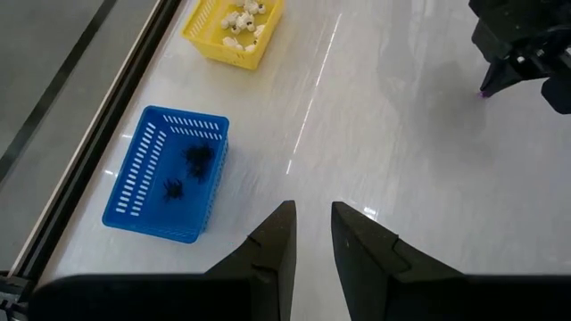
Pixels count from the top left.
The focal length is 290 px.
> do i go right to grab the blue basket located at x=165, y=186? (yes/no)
No
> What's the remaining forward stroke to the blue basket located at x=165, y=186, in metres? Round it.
0.25 m
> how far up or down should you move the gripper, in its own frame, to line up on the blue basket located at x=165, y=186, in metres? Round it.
0.11 m down
